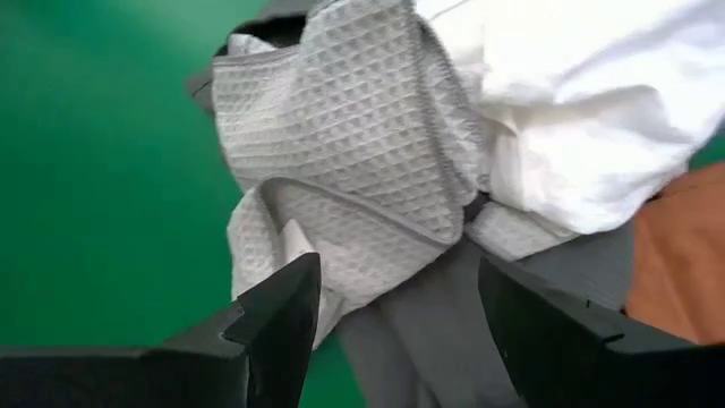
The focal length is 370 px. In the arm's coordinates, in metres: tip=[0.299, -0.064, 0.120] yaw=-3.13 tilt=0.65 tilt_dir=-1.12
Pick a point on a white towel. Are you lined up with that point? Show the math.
White towel: at (566, 102)
Where the gripper would land if it went straight down: (443, 280)
Offset right in the image ≈ 0.062 m
Offset up in the image ≈ 0.075 m
Image right, in the arm's axes = (cos(yaw), sin(yaw)) = (cos(-3.13), sin(-3.13)) = (-1.000, -0.012)
Image up, in the arm's axes = (-sin(yaw), cos(yaw)) = (0.012, -1.000)
Move = offset right * image right + offset up * image up = 0.062 * (-1.000, -0.012) + 0.075 * (0.012, -1.000) = (-0.061, -0.076) m
New position = tip + move = (0.299, -0.064) + (-0.061, -0.076) = (0.238, -0.140) m
Distance to move = sqrt((-0.061)^2 + (-0.076)^2) = 0.097 m
Lined up (within 0.02 m)? 0.097 >= 0.02, so no
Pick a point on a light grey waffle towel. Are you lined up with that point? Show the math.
Light grey waffle towel: at (339, 147)
Where the gripper would land if it went straight down: (443, 280)
Offset right in the image ≈ -0.040 m
Offset up in the image ≈ 0.061 m
Image right, in the arm's axes = (cos(yaw), sin(yaw)) = (cos(-3.13), sin(-3.13)) = (-1.000, -0.012)
Image up, in the arm's axes = (-sin(yaw), cos(yaw)) = (0.012, -1.000)
Move = offset right * image right + offset up * image up = -0.040 * (-1.000, -0.012) + 0.061 * (0.012, -1.000) = (0.041, -0.061) m
New position = tip + move = (0.299, -0.064) + (0.041, -0.061) = (0.340, -0.125) m
Distance to move = sqrt(0.041^2 + (-0.061)^2) = 0.073 m
Lined up (within 0.02 m)? 0.073 >= 0.02, so no
